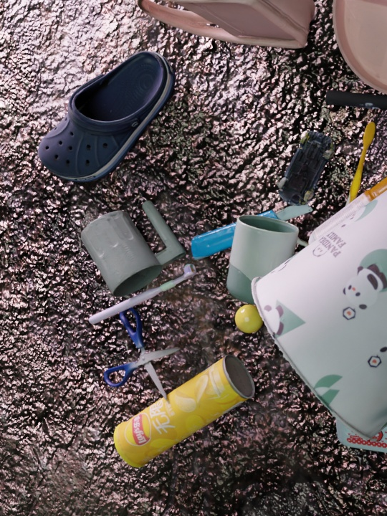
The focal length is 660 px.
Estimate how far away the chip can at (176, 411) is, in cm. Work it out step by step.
Edges: (119, 453), (247, 370)
True size across the line of sight ≈ 22.0 cm
Apparent size = √((247 - 119)² + (453 - 370)²) = 153 px
Distance = focal length · true size / apparent size = 660 · 22.0 / 153 = 94.9 cm
